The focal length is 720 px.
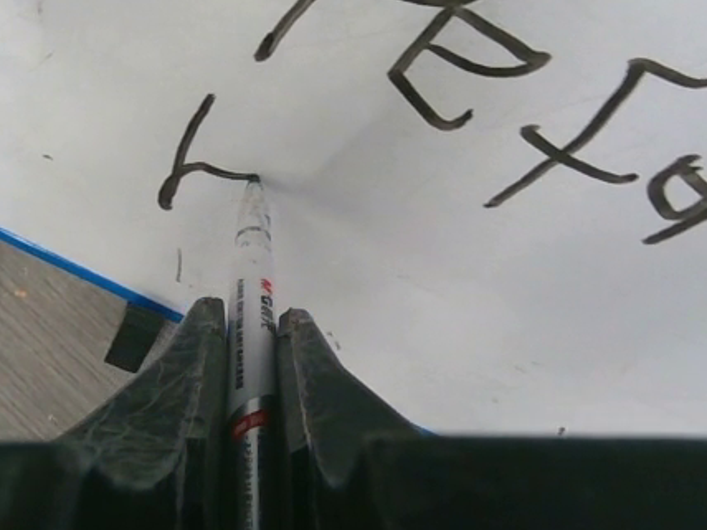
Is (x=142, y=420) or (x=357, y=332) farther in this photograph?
(x=357, y=332)

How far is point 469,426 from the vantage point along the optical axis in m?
0.26

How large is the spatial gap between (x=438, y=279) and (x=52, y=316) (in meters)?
0.15

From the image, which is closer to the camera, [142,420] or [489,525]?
[489,525]

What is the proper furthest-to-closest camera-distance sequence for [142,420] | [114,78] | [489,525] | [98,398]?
[98,398] → [114,78] → [142,420] → [489,525]

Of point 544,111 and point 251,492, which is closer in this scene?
point 251,492

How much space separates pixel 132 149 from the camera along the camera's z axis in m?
0.19

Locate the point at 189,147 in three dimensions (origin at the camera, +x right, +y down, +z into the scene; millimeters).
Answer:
(-44, -31, 187)

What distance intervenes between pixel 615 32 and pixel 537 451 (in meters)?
0.12

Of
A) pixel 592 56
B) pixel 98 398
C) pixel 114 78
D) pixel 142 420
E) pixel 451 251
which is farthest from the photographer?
pixel 98 398

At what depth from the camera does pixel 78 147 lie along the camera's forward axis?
194mm

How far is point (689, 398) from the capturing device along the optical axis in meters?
0.23

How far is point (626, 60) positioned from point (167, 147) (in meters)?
0.11

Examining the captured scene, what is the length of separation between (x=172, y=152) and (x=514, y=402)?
14.0cm

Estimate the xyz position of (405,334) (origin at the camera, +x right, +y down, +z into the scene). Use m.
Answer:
(0.016, 0.022, 0.232)

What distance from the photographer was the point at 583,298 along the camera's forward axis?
0.664 ft

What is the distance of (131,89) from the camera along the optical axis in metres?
0.17

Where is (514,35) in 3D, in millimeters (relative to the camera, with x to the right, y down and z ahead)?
(32, -46, 145)

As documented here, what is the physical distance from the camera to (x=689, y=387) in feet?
0.73

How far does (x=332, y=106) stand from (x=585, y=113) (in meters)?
0.06

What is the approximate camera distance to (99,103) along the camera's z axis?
0.589 feet

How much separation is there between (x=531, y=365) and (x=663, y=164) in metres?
0.09

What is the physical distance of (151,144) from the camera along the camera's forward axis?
0.616 feet
